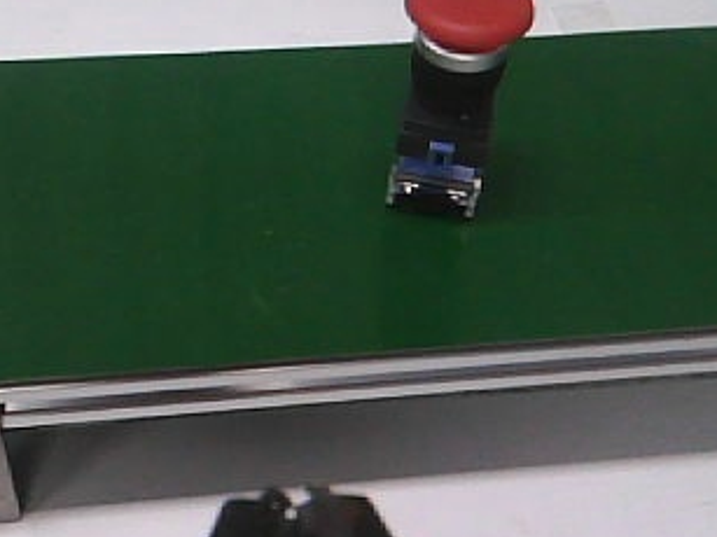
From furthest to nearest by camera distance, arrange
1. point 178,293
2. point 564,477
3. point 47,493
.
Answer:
point 564,477 > point 47,493 > point 178,293

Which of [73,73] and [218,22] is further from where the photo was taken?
[218,22]

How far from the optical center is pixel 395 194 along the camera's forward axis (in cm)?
38.1

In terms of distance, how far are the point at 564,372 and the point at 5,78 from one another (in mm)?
224

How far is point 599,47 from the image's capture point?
45.9 centimetres

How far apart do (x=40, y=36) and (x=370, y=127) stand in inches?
8.21

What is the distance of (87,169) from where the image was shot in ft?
1.273

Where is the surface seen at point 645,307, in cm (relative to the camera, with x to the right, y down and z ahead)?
(9.0, 1.2, 36.7)

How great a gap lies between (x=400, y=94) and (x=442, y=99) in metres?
0.077

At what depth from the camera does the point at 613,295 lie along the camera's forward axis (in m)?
0.370

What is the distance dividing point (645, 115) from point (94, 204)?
20.3 centimetres

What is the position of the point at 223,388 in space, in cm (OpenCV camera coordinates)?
(-4.0, 3.6, 34.0)

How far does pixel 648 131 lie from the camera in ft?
1.400

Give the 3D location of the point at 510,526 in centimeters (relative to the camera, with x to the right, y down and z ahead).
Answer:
(5.1, 8.7, 39.1)

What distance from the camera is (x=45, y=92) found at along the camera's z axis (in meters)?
0.413

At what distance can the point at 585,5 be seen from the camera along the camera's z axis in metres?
0.602

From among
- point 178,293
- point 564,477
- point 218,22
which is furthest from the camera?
point 218,22

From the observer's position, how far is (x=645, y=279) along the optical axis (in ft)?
1.233

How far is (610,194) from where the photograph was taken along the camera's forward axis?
0.402m

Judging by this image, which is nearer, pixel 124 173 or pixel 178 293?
pixel 178 293

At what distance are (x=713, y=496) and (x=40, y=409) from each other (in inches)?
9.13

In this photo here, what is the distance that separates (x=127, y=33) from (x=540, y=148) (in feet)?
0.760

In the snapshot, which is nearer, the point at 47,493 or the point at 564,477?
the point at 47,493
